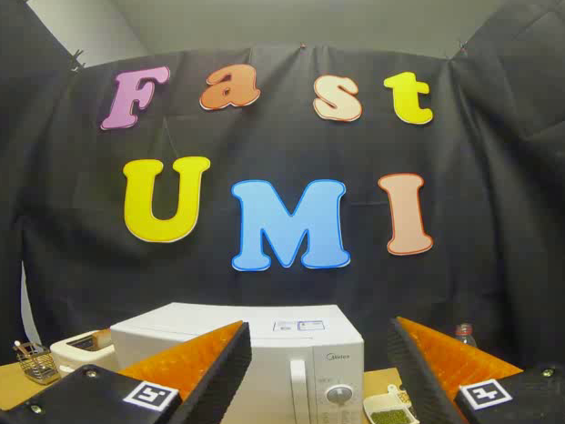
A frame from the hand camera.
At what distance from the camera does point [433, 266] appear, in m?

Around 0.819 m.

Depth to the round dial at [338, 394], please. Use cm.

Around 34.6 cm.

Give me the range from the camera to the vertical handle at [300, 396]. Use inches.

Around 13.8 in.

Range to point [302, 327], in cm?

Around 44.2 cm.

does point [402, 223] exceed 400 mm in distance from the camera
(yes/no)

Yes.

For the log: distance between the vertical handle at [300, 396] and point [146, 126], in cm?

Around 104.0 cm.

